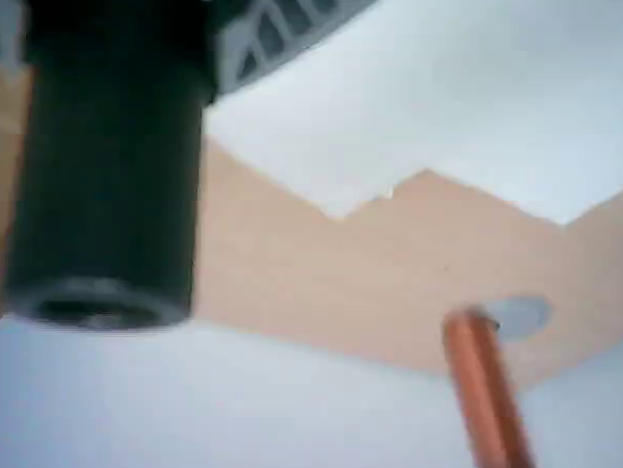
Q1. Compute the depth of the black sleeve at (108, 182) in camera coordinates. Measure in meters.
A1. I'd say 0.083 m.

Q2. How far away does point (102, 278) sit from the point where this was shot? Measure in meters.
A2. It's roughly 0.080 m from the lens.

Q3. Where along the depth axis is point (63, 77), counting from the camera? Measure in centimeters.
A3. About 8.8 cm.

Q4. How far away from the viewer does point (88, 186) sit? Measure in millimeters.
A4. Somewhere near 82 mm.

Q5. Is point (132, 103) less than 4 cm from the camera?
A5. nope

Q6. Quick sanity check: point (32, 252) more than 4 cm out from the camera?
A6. yep

